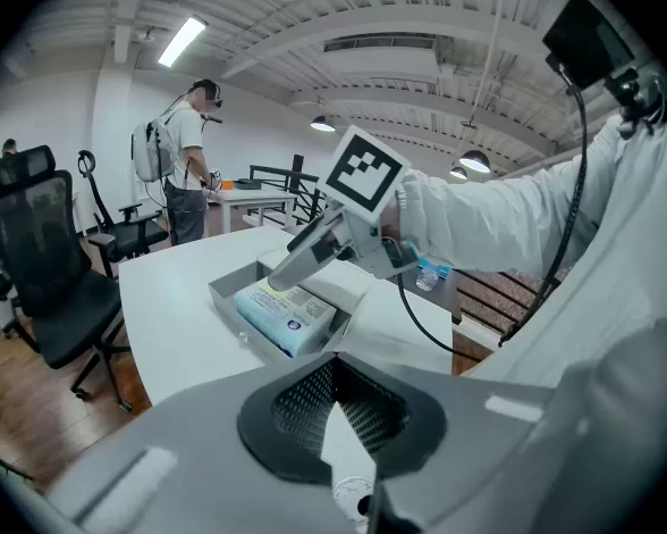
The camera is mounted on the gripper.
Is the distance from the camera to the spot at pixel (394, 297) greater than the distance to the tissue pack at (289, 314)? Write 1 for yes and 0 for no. 1
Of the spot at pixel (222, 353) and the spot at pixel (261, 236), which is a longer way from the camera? the spot at pixel (261, 236)
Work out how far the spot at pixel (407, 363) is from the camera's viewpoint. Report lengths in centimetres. ~29 cm
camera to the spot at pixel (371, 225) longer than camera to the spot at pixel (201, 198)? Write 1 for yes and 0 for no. 0
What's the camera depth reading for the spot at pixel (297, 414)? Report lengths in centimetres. ~7 cm
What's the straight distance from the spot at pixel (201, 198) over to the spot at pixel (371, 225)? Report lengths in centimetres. ~144 cm
